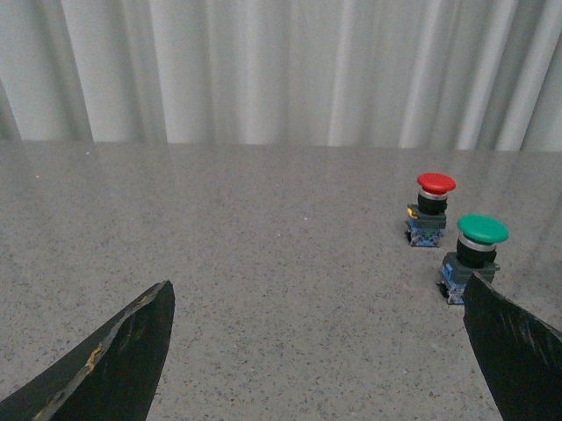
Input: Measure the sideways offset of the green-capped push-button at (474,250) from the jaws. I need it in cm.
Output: Measured sideways from the fingers, the position of the green-capped push-button at (474,250) is 14.9 cm right.
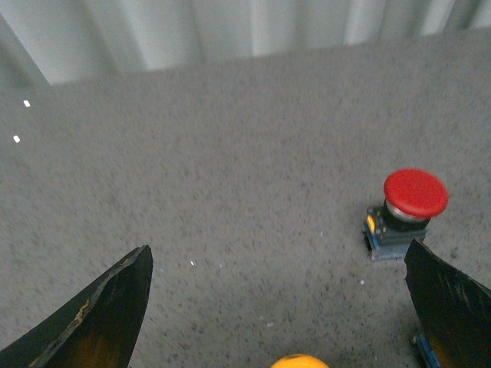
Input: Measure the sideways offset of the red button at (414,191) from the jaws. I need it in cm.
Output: Measured sideways from the fingers, the position of the red button at (414,191) is 9.8 cm right.
